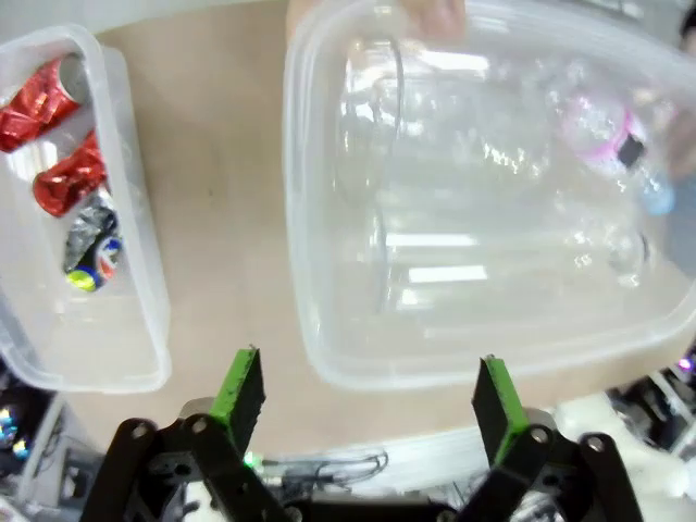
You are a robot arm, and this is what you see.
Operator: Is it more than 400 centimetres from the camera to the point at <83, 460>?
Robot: No.
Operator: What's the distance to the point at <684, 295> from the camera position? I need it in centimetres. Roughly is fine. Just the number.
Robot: 51
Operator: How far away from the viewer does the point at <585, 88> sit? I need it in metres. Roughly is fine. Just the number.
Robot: 0.32
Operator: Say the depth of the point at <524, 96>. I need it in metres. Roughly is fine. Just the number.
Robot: 0.33
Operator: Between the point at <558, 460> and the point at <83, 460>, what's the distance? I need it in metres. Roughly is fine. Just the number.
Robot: 2.73
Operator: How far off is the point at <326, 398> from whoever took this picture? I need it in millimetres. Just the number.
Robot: 511
